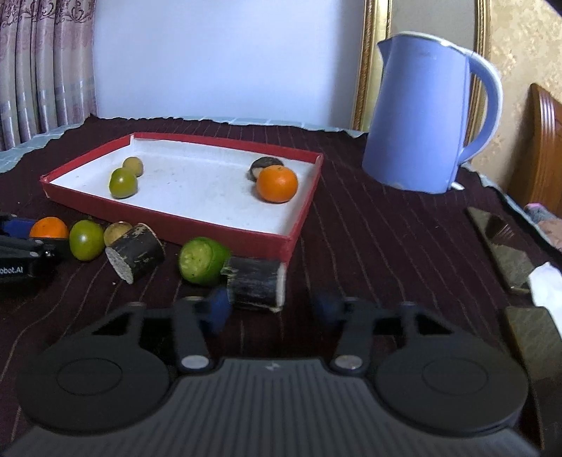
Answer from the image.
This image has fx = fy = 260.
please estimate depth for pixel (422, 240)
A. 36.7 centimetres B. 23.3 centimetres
B
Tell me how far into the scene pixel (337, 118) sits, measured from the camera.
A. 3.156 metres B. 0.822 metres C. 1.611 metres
B
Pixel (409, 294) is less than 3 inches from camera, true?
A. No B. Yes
A
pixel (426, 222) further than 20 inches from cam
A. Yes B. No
B
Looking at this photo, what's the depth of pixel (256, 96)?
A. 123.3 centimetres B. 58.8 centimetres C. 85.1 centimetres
C
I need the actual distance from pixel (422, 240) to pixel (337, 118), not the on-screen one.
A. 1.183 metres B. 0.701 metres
B
